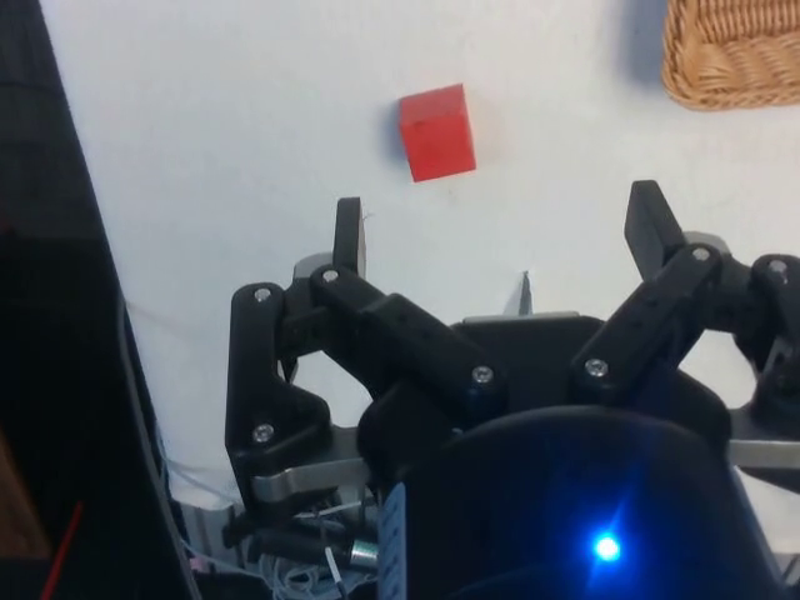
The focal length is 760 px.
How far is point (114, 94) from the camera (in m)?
0.60
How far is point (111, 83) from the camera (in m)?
0.59
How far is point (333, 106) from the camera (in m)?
0.60
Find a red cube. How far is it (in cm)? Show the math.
Position in the image: (438, 131)
Endpoints: (427, 92), (445, 176)
Size in pixels = √((445 - 427)² + (176 - 92)²) = 86 px
Actual size ≈ 6.6 cm
Distance = focal length · actual size / size in pixels = 760 · 6.6 / 86 = 58.3 cm
